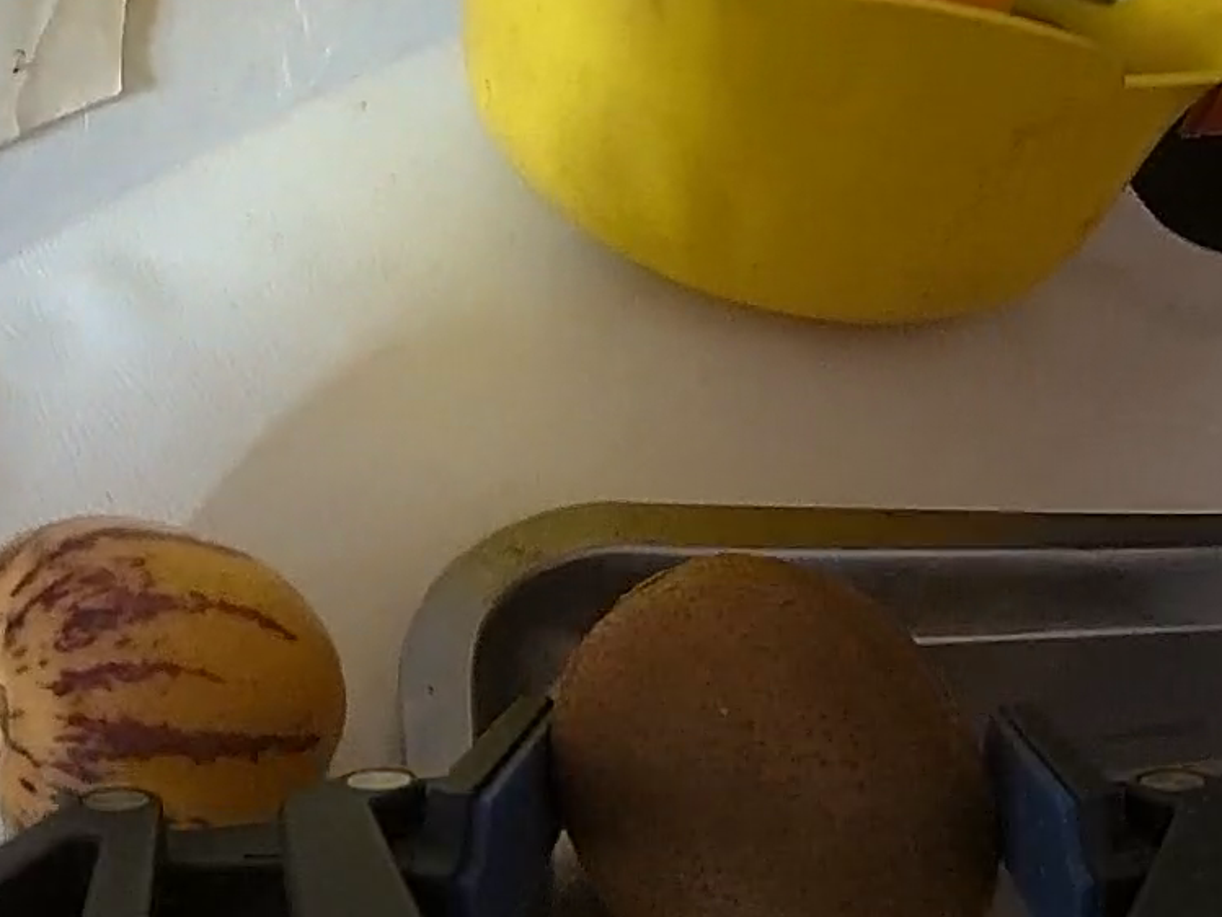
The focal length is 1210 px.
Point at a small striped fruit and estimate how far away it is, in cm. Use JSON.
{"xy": [124, 655], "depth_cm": 12.1}
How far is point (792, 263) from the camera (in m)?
0.252
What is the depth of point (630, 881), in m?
0.125
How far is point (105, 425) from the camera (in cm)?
19.9
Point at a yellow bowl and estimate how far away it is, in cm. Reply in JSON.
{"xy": [785, 146], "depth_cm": 22.1}
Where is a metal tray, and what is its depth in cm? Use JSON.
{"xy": [1167, 640], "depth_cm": 23.4}
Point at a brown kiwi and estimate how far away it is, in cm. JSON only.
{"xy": [767, 780], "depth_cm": 12.0}
